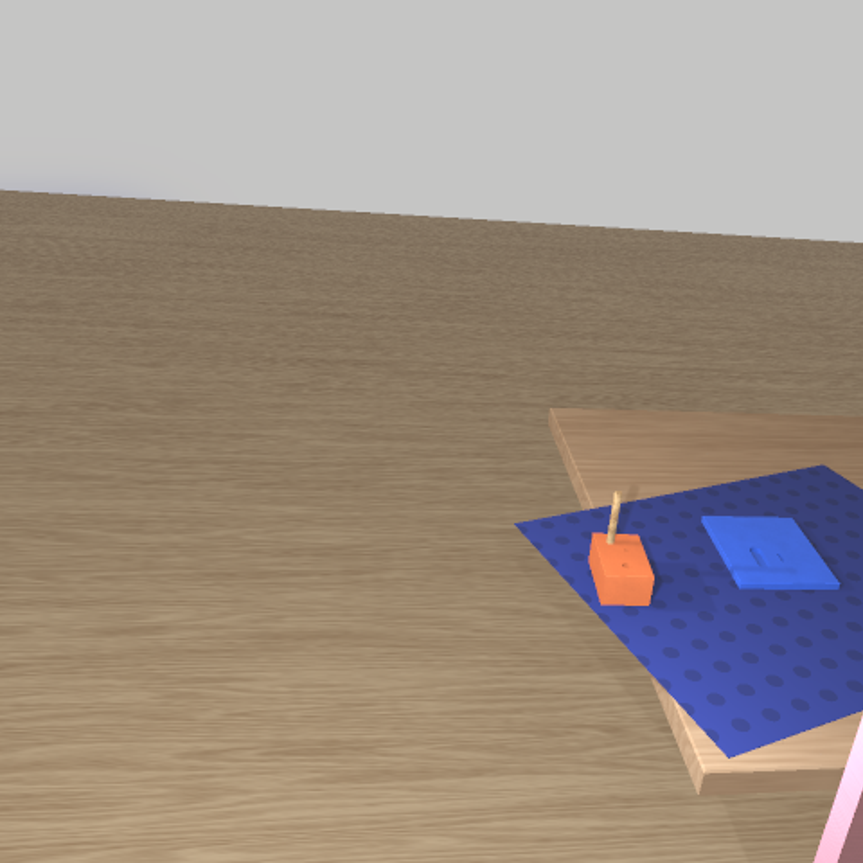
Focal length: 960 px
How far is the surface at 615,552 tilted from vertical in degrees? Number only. 89
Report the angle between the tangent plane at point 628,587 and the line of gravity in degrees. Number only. 0
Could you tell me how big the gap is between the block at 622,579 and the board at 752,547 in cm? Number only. 11
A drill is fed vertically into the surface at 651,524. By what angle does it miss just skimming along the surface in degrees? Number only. 90
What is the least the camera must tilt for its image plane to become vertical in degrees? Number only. 26
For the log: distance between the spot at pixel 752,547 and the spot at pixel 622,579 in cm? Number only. 21
